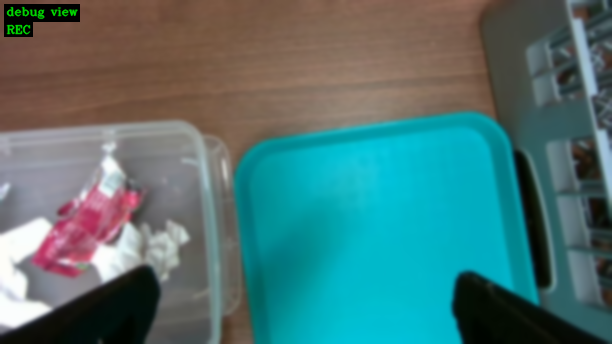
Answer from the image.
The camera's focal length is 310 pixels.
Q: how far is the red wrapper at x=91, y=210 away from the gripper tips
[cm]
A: The gap between the jaw tips and the red wrapper at x=91, y=210 is about 29.2 cm.
